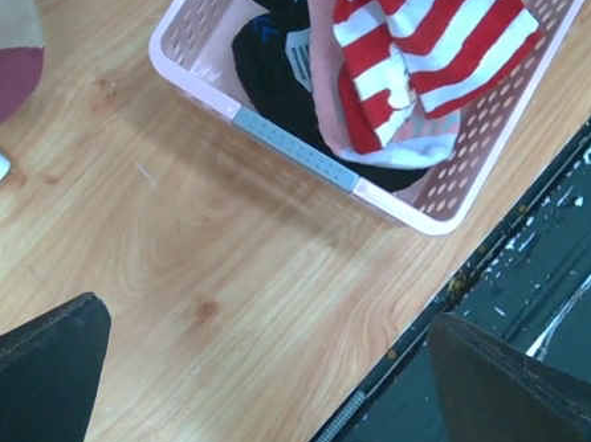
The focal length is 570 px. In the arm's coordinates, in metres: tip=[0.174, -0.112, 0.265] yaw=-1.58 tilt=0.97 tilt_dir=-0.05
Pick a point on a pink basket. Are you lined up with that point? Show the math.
Pink basket: at (210, 12)
Spot straight below the gripper: (241, 304)
Error right in the picture ~ -0.026 m
Error up in the picture ~ 0.194 m
Picture right, in the arm's axes = (cos(yaw), sin(yaw)) = (cos(-1.58), sin(-1.58)) = (-0.009, -1.000)
Picture up, in the arm's axes = (-sin(yaw), cos(yaw)) = (1.000, -0.009)
Move = error right * picture right + error up * picture up = -0.026 * (-0.009, -1.000) + 0.194 * (1.000, -0.009) = (0.194, 0.024) m
Target = tip + move = (0.174, -0.112) + (0.194, 0.024) = (0.368, -0.088) m
Distance to move = sqrt(0.194**2 + 0.024**2) = 0.195 m
Lined up (within 0.02 m)? 0.195 >= 0.02, so no
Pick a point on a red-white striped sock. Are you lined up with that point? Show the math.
Red-white striped sock: at (435, 39)
Spot straight below the gripper: (241, 304)
Error right in the picture ~ 0.102 m
Error up in the picture ~ 0.149 m
Picture right, in the arm's axes = (cos(yaw), sin(yaw)) = (cos(-1.58), sin(-1.58)) = (-0.009, -1.000)
Picture up, in the arm's axes = (-sin(yaw), cos(yaw)) = (1.000, -0.009)
Move = error right * picture right + error up * picture up = 0.102 * (-0.009, -1.000) + 0.149 * (1.000, -0.009) = (0.148, -0.103) m
Target = tip + move = (0.174, -0.112) + (0.148, -0.103) = (0.322, -0.215) m
Distance to move = sqrt(0.148**2 + (-0.103)**2) = 0.180 m
Lined up (within 0.02 m)? 0.180 >= 0.02, so no
